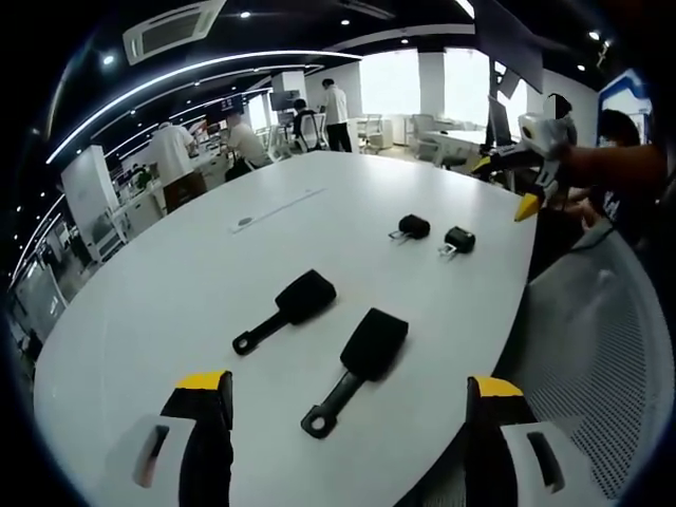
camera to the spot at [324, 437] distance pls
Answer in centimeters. 17.2
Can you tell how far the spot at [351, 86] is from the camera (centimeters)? 359.5
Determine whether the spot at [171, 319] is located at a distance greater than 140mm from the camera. Yes
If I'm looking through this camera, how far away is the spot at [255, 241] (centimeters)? 44.0
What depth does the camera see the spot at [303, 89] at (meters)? 3.537
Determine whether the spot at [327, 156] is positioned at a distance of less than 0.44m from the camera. No
